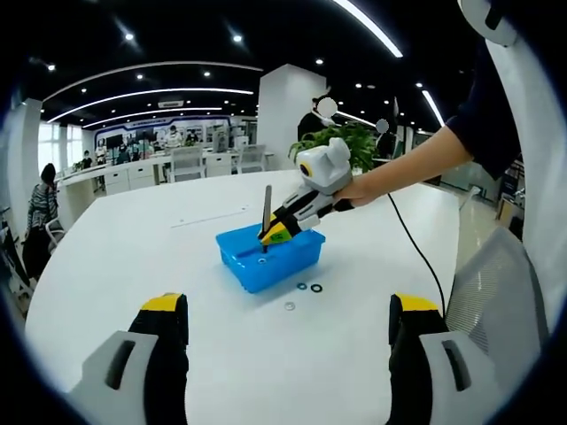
### Camera distance of point <300, 358>?
The camera is 0.166 metres from point <300, 358>.

### Camera distance of point <332, 190>?
The camera is 0.279 metres from point <332, 190>.

### Camera distance of point <222, 293>?
The camera is 0.255 metres from point <222, 293>.

### Camera distance of point <348, 324>?
The camera is 0.212 metres from point <348, 324>.

### Camera distance of point <156, 305>?
The camera is 0.071 metres from point <156, 305>.

